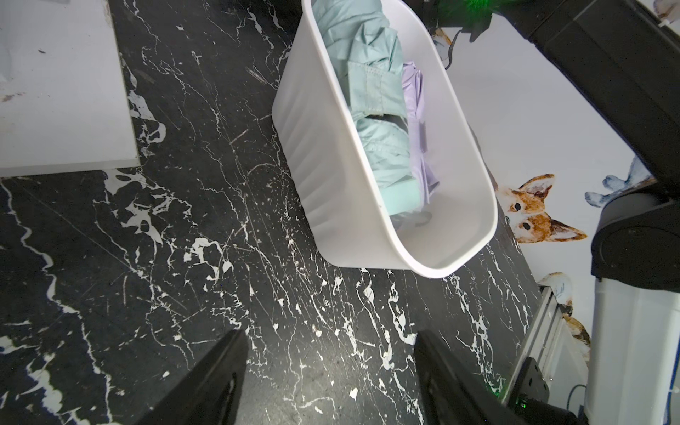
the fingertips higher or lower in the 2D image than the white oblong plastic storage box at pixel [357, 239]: Lower
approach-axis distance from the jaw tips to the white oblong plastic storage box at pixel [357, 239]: 10 cm
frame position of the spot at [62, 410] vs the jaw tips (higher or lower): Lower
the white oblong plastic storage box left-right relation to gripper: Right
